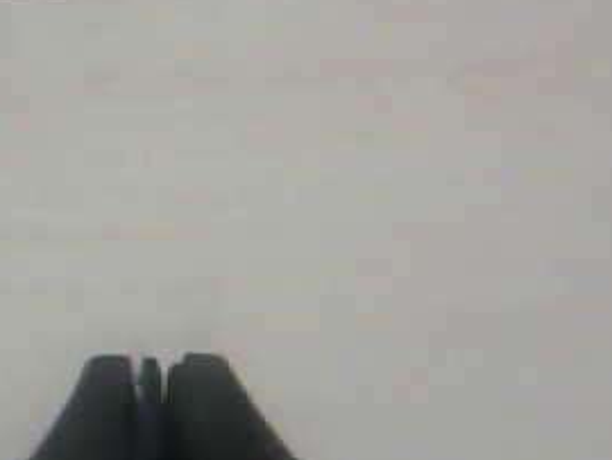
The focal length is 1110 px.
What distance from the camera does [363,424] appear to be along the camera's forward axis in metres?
0.38

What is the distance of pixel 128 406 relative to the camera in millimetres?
101

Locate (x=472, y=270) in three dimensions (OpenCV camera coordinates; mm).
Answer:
(65, 16, 452)

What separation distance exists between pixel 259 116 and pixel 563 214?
150 millimetres

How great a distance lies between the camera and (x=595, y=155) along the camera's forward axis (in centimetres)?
52.4

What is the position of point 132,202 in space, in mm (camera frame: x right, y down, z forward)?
(-75, -12, 481)

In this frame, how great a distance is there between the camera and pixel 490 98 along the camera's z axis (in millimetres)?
565

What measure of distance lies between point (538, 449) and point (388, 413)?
48mm

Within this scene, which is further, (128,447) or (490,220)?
(490,220)

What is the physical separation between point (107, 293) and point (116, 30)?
0.770 ft

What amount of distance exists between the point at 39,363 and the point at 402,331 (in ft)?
0.44

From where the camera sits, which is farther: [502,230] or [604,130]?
[604,130]

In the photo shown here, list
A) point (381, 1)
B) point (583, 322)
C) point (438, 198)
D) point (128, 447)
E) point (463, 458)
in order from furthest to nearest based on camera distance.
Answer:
point (381, 1) > point (438, 198) > point (583, 322) > point (463, 458) > point (128, 447)

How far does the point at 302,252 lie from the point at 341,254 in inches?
0.61

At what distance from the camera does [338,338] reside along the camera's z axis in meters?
0.42

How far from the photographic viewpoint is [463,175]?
19.98 inches

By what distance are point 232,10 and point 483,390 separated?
323 mm

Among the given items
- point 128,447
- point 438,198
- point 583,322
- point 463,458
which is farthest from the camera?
point 438,198

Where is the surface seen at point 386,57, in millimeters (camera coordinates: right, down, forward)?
(42, -92, 600)

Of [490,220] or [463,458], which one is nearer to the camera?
[463,458]

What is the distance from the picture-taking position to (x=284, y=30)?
62.3cm

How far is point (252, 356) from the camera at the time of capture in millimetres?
405

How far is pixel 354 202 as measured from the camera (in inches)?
19.16
